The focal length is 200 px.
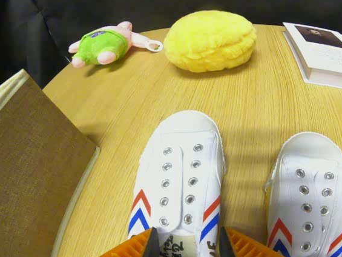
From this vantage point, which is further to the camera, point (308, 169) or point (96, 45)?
point (96, 45)

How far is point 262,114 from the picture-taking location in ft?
0.837

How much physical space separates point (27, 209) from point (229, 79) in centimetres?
37.1

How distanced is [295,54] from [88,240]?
0.506 metres

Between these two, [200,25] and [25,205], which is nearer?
[25,205]

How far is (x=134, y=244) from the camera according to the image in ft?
0.352

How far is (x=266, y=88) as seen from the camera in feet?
0.938

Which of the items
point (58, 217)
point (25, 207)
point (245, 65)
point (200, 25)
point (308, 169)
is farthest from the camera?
point (245, 65)

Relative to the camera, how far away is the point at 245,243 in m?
0.100

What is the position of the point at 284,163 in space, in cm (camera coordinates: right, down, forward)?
(9.6, 3.2, 14.6)

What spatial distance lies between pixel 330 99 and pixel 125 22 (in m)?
0.640

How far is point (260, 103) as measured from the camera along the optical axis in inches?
10.63

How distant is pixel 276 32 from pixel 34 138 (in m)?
0.560

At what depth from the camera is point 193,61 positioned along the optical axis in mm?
300

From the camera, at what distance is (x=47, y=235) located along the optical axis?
7.42 inches

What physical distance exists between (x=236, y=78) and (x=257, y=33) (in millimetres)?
228

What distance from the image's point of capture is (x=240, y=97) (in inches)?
11.36

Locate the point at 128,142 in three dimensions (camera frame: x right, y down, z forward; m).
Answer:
(-0.065, 0.023, 0.296)

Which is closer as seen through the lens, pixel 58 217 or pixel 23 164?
pixel 23 164

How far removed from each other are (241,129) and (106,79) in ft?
1.171

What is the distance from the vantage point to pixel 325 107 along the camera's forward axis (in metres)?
0.228

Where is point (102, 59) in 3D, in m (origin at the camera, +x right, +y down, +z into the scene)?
(-0.165, -0.192, 0.433)

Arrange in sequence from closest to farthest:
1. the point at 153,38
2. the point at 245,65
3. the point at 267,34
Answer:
the point at 245,65, the point at 267,34, the point at 153,38
